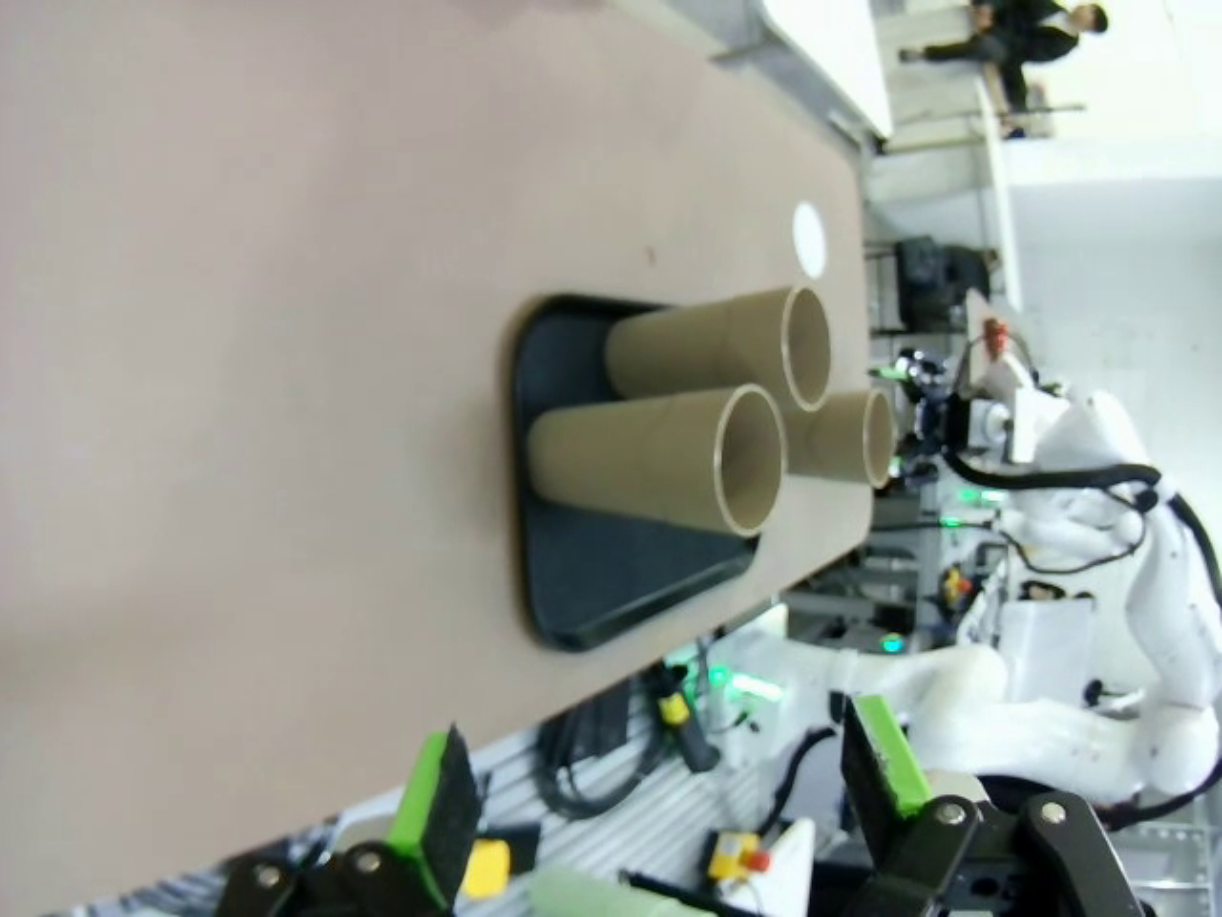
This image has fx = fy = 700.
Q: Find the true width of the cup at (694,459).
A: The cup at (694,459): about 71 mm.
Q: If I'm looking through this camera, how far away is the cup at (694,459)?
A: 371 mm or so.
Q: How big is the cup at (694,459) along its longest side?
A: Somewhere around 166 mm.
